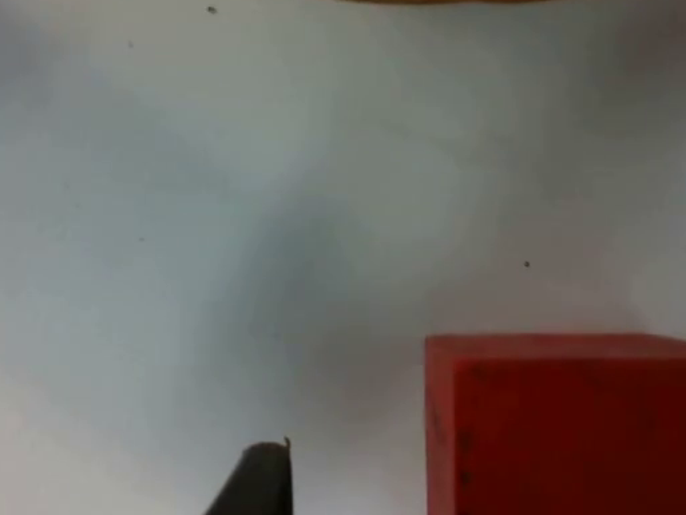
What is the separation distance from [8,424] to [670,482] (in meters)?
0.129

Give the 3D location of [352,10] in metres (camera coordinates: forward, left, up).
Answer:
(0.176, -0.002, 0.053)

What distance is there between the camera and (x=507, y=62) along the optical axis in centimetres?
17.5

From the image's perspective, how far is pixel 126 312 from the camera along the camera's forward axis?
173mm

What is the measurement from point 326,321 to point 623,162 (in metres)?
0.071

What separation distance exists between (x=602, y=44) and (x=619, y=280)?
0.050m

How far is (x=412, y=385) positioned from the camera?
0.172 m

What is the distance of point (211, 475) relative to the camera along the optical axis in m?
0.172

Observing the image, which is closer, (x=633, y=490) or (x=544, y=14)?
(x=633, y=490)

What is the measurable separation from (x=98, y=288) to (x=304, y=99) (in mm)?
60

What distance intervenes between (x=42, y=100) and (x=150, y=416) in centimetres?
7.1

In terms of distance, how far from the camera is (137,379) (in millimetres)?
172

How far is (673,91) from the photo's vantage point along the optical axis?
17.5cm

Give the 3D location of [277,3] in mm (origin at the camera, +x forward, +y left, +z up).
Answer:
(176, 14, 54)

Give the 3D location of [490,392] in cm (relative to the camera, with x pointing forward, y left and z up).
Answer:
(12.5, -2.2, -2.1)

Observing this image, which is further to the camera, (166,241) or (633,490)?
(166,241)

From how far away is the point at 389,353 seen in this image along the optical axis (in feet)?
0.567

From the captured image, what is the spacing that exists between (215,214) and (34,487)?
0.228 feet

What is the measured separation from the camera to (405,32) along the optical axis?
17.6 centimetres

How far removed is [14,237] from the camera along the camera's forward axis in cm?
17.4

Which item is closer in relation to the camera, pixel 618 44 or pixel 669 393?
pixel 669 393
